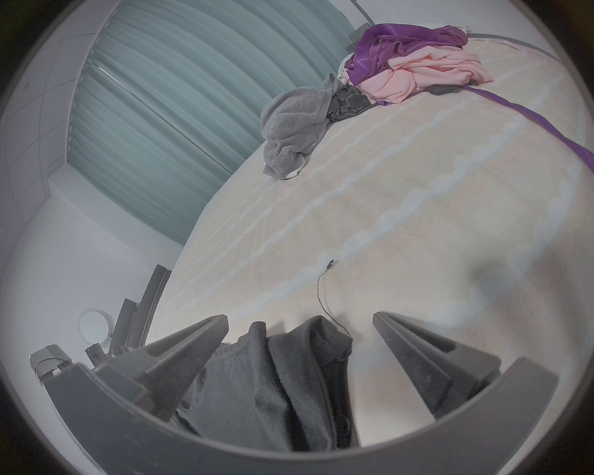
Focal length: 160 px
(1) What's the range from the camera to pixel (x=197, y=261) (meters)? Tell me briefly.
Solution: 0.462m.
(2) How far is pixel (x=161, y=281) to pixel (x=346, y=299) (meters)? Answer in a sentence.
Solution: That's roughly 2.614m.
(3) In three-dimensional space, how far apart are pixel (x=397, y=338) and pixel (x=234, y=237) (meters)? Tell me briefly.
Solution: Around 0.312m.
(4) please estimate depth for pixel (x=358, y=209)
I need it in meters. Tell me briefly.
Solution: Somewhere near 0.139m.
